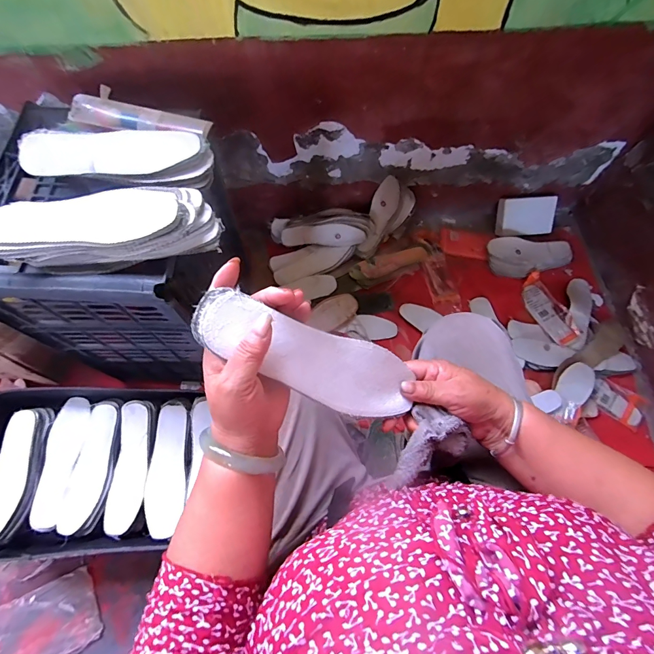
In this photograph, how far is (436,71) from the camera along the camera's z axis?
698 mm

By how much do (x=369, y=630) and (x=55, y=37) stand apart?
2.854 ft

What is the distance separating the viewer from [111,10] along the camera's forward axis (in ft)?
1.825

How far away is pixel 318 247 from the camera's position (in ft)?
3.300

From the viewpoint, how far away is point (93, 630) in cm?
70.4

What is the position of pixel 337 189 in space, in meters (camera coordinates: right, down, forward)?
(0.027, -0.361, 0.957)

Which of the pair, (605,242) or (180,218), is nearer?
(180,218)

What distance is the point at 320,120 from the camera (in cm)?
76.2

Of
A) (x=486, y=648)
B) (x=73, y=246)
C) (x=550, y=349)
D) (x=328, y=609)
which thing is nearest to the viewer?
(x=486, y=648)

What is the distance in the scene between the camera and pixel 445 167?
0.926m

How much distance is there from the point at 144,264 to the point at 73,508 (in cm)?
49.8

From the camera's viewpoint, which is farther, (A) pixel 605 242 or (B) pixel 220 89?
(A) pixel 605 242

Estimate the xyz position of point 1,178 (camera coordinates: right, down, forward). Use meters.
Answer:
(-0.458, -0.209, 0.515)

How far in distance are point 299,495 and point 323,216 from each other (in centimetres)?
73.1

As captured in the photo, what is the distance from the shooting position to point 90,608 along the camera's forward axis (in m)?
0.721

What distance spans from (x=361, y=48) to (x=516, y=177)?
0.576 metres

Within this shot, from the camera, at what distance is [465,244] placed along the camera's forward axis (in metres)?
1.057

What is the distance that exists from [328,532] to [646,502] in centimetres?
27.9

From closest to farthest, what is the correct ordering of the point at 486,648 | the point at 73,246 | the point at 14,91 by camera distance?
the point at 486,648
the point at 73,246
the point at 14,91

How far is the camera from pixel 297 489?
0.417 metres

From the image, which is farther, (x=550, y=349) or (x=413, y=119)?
(x=550, y=349)

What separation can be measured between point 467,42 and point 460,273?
1.692 feet

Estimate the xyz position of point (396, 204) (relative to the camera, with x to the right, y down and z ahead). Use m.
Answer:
(0.182, -0.320, 0.954)
